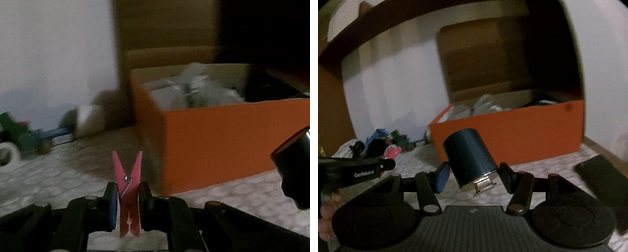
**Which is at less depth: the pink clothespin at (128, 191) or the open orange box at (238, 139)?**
pink clothespin

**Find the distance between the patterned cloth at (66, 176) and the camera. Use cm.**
26.0

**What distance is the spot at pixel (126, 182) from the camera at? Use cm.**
13.3

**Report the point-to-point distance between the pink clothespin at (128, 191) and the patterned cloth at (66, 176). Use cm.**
16.3

